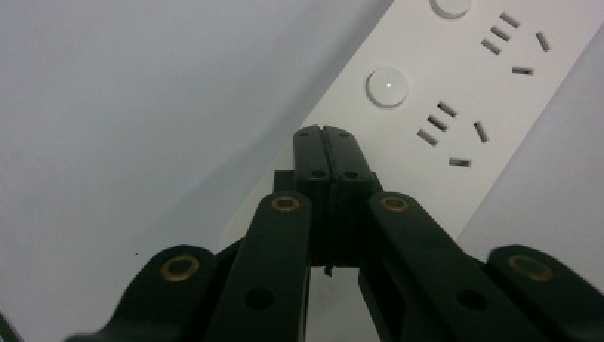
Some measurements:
Query: Distance of the round switch button at pixel (385,88) from the lens? Use centimetres.
Result: 12 cm
Query: The round switch button at pixel (385,88) and the surface at (227,206): distance? Use centimetres.
Result: 8 cm
Query: What is the distance between the camera and the surface at (3,144)? Use centimetres.
Result: 14 cm
Query: Quick one: depth of the surface at (227,206)? Use centimetres.
Result: 14 cm
Query: Which one is more in the foreground, the surface at (160,208) or the surface at (253,236)?
Result: The surface at (253,236)
Query: Estimate how far from the lens the surface at (190,261) is. Use centimetres.
Result: 6 cm
Query: Is the distance from the camera to the surface at (394,252) greater than the distance to the surface at (21,43)?
Result: No
